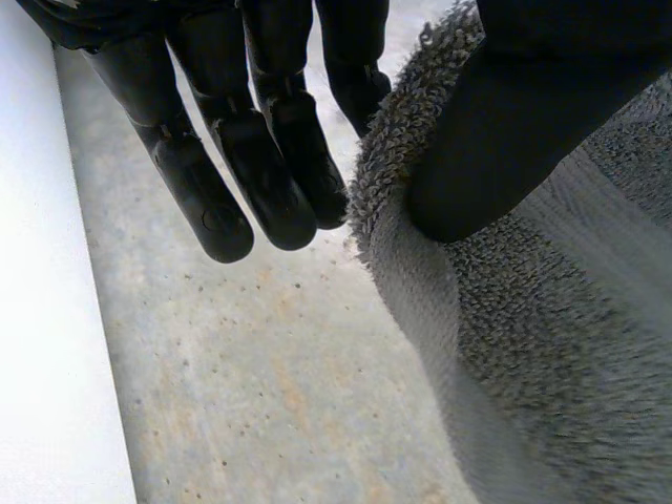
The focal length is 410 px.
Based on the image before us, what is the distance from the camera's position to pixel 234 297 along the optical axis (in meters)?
0.62

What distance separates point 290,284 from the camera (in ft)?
2.04

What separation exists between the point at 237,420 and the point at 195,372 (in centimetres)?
9.3

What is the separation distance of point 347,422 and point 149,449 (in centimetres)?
25.4

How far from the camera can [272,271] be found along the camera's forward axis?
637 millimetres

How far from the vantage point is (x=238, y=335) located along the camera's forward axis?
1.930ft

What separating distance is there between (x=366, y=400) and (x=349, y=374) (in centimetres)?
4.1

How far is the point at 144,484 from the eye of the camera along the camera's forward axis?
0.50m

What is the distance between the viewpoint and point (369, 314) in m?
0.59

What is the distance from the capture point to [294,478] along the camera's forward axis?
0.49m

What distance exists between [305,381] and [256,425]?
0.266 feet

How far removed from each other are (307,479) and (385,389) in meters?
0.14

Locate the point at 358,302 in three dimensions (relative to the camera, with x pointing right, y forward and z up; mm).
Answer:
(31, 597, -69)

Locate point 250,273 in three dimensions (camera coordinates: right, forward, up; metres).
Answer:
(-0.134, 0.639, -0.028)

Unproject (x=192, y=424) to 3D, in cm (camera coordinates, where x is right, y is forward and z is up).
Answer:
(-18.7, 53.2, -22.0)

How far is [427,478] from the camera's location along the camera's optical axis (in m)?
0.47

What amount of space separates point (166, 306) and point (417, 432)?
0.40 meters

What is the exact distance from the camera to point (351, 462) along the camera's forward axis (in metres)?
0.49
